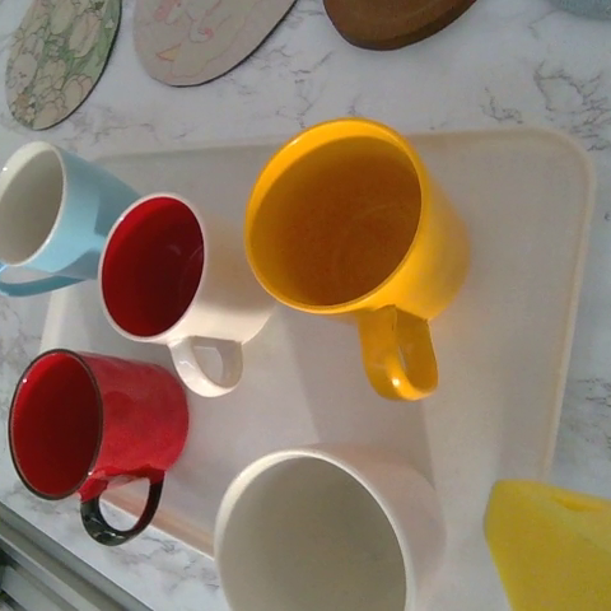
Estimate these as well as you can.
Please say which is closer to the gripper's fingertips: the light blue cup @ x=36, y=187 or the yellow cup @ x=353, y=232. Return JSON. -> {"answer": "yellow cup"}
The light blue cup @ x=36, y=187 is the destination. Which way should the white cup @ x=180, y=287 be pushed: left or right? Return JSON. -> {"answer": "left"}
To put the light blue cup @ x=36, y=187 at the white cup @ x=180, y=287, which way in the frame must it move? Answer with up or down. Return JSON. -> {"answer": "down"}
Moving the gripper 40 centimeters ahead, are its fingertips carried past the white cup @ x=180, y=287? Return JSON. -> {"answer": true}
